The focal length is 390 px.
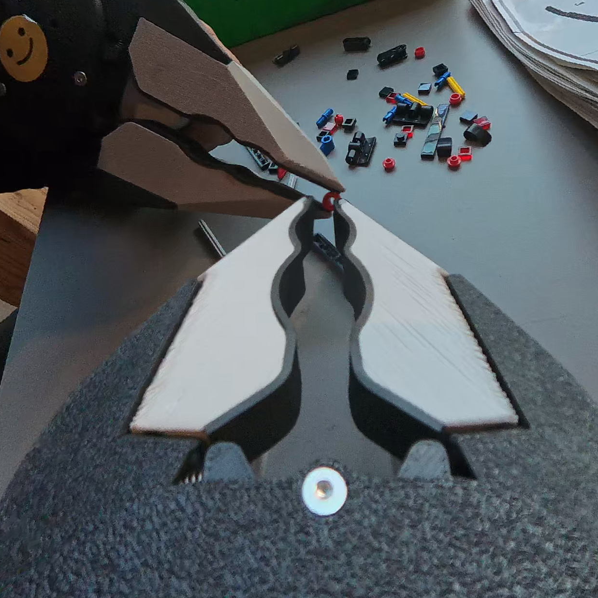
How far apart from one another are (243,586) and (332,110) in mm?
277

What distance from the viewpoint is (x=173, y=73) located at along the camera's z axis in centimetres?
14.3

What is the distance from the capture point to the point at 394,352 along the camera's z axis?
0.08 meters

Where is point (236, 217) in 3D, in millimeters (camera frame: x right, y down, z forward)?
(-39, -56, 253)

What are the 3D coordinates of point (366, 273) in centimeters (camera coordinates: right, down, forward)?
(1.8, -0.7, 9.7)

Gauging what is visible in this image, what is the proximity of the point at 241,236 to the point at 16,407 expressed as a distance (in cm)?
15.4

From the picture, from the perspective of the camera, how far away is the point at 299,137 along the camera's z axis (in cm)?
14.3

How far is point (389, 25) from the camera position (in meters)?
0.30

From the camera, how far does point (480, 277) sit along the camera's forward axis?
7.05 inches

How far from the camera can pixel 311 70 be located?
30.7cm

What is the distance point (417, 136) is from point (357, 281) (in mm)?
176

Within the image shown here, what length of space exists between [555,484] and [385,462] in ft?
0.36

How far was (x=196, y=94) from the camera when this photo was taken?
0.470 feet

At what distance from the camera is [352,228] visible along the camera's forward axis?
0.11 meters

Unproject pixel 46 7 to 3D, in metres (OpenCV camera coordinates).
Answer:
(-0.099, -0.117, 0.146)

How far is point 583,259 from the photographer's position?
166mm
